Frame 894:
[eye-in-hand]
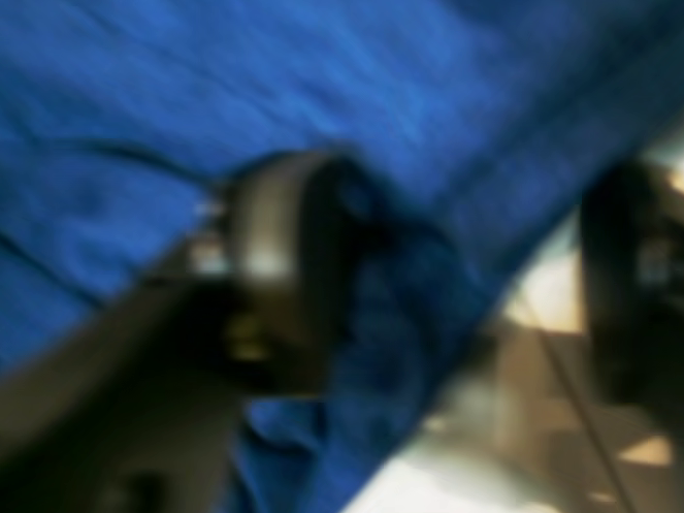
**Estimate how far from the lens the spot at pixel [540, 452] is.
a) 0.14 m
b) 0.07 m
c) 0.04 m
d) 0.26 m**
a)

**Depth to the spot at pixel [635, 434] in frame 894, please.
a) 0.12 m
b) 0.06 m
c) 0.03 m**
a)

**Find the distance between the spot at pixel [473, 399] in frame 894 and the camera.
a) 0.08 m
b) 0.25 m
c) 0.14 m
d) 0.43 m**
c)

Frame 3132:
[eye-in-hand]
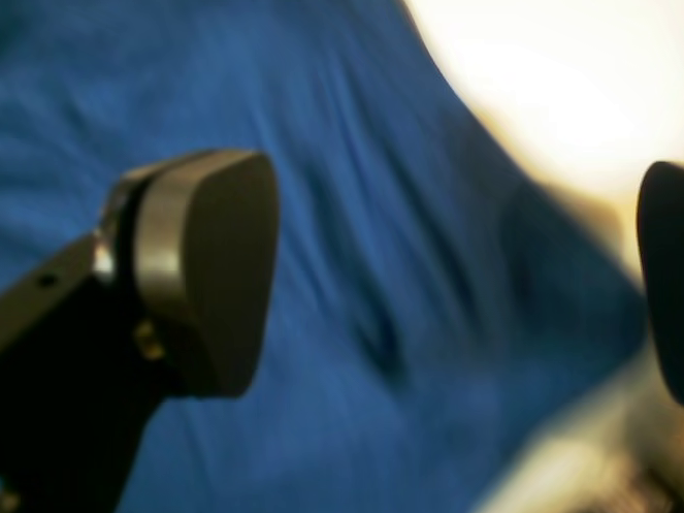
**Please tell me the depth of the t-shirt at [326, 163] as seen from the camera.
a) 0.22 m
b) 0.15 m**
a)

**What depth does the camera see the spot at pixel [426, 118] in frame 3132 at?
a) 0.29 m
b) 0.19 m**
b)

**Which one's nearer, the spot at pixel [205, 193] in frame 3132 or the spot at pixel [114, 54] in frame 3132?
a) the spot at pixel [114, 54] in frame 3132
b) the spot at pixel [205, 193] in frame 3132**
b)

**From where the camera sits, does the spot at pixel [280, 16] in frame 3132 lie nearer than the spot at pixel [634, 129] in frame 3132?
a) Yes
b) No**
b)

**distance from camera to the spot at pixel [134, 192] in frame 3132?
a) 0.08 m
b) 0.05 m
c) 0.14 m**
a)

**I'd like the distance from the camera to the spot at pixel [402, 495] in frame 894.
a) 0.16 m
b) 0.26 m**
a)

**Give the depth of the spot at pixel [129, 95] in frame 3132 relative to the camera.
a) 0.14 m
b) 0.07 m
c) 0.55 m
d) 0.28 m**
d)

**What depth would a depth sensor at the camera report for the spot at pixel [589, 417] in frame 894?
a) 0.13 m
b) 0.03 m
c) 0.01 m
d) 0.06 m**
a)

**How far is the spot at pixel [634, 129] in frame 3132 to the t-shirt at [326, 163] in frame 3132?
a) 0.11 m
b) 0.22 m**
a)

